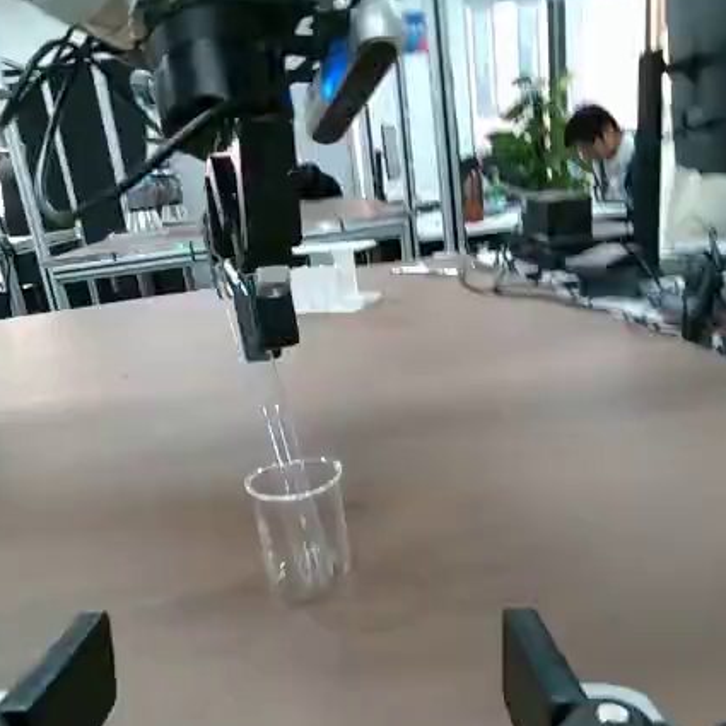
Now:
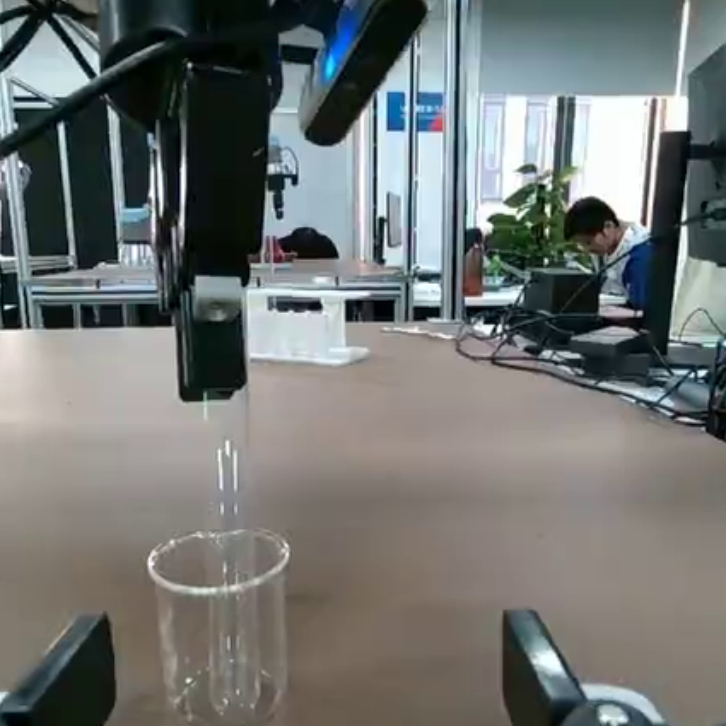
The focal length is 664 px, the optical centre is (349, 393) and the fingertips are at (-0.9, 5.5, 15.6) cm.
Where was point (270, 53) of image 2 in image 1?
[284, 95]
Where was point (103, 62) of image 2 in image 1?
[165, 122]
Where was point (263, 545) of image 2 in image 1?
[320, 467]
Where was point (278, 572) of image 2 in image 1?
[335, 483]
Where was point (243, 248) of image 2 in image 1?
[288, 243]
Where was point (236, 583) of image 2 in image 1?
[307, 491]
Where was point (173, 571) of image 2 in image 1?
[260, 492]
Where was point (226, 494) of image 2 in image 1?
[278, 438]
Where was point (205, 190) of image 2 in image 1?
[257, 206]
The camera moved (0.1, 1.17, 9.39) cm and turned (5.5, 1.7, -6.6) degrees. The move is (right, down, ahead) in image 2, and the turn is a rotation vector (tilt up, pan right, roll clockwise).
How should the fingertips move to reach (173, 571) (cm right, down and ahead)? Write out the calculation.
In image 1: (260, 492)
Lens distortion: small
With the camera's turn undone = (260, 492) rotated by (-5.5, -1.7, 6.6) degrees = (223, 546)
Shift in x = 223 - 173 = 50 px
Pixels from centre = 223 - 349 = -126 px
Depth = (focal length · move right - pixels from centre · move ahead) / shift = (664 · 0.1 - (-126) · 9.39) / 50 = (66.4 - (-1183.14)) / 50 = 1249.54 / 50 = 25.0 cm
Right of the camera = (x - centre x) · depth / focal length = (173 - 349) · 25.0 / 664 = -6.6 cm
Down from the camera = (y - centre y) · depth / focal length = (571 - 393) · 25.0 / 664 = 6.7 cm
From the fingertips = (right, down, depth) - fingertips = (-6.6, 6.7, 25.0) - (-0.9, 5.5, 15.6) = (-5.7, 1.2, 9.4) cm
Is that point where the fingertips would close? no
